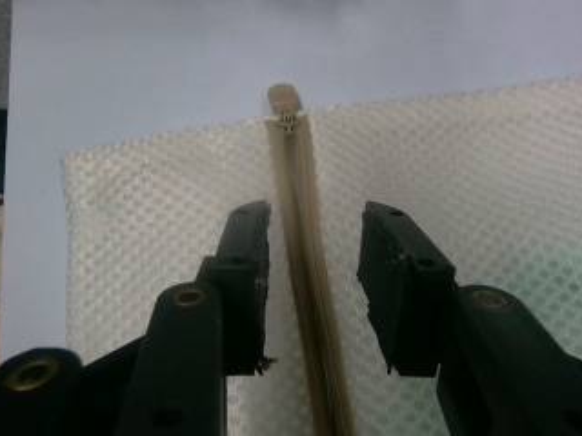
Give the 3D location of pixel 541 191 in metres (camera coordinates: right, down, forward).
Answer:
(0.087, -0.009, 0.141)

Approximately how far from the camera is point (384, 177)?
143 millimetres

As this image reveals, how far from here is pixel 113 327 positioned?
127 mm

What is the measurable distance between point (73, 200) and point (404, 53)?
5.41 inches

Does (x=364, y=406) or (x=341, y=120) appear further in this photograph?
(x=341, y=120)

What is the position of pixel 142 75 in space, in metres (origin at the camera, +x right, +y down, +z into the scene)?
(-0.060, -0.057, 0.156)

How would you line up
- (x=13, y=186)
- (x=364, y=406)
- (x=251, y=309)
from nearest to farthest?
(x=251, y=309) → (x=364, y=406) → (x=13, y=186)

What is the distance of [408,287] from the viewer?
2.92 inches

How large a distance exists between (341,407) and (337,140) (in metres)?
0.089

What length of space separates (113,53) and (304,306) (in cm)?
12.7

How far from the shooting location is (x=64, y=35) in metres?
0.161

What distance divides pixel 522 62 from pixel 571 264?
0.270 ft

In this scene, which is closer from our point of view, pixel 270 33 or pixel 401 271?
pixel 401 271

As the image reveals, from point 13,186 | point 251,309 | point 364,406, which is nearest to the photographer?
point 251,309

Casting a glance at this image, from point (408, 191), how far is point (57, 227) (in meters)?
0.126

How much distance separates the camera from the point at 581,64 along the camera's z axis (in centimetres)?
16.0

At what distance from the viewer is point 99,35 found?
0.528 feet

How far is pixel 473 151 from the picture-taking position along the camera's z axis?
0.477 ft

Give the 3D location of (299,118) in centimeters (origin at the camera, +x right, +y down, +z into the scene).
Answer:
(0.3, -3.7, 14.8)

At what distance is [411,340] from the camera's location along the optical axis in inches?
3.02

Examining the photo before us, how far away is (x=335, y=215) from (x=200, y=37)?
9.3 centimetres

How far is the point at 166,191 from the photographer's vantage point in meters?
0.137
